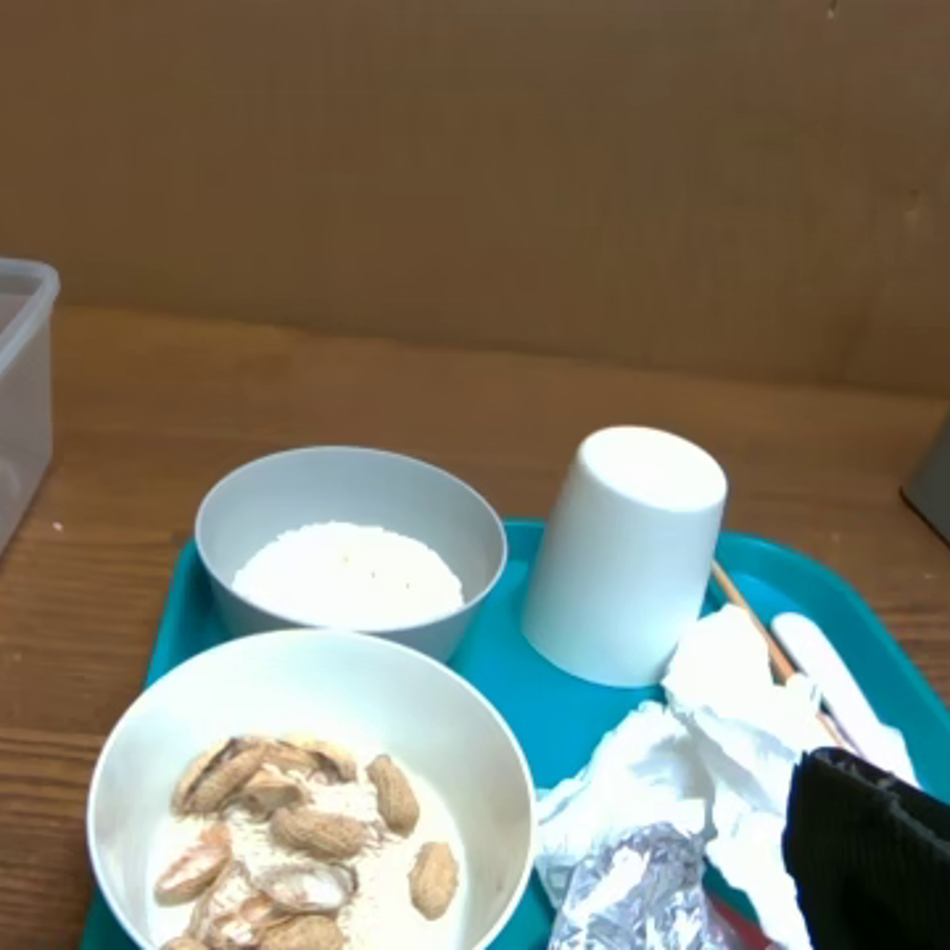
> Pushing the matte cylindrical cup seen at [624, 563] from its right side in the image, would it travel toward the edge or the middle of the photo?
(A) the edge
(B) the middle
B
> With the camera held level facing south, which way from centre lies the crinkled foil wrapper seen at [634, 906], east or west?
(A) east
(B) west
B
